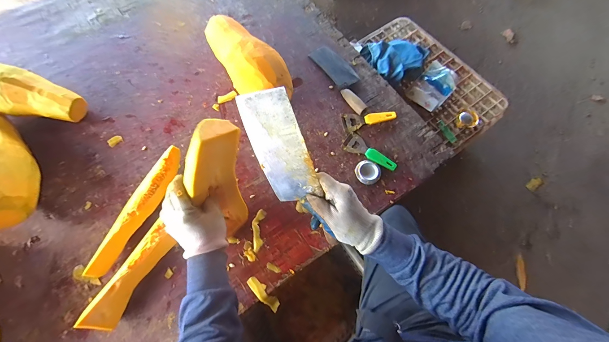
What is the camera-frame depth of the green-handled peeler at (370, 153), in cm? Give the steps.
Edges: (346, 138), (394, 170)
Physical span across the view ~ 15.3 cm
Span in pixels = sqrt((394 - 346)**2 + (170 - 138)**2) = 58 px
Focal length ~ 260 px
Depth = focal length * physical span / span in pixels = 260 * 15.3 / 58 = 68.6 cm
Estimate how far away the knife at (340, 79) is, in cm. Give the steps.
Edges: (317, 48), (366, 108)
Physical span across the view ~ 22.1 cm
Span in pixels = sqrt((366 - 317)**2 + (108 - 48)**2) = 77 px
Depth = focal length * physical span / span in pixels = 260 * 22.1 / 77 = 74.6 cm
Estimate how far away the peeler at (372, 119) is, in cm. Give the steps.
Edges: (342, 120), (396, 117)
Physical span across the view ~ 15.0 cm
Span in pixels = sqrt((396 - 342)**2 + (120 - 117)**2) = 54 px
Depth = focal length * physical span / span in pixels = 260 * 15.0 / 54 = 72.2 cm
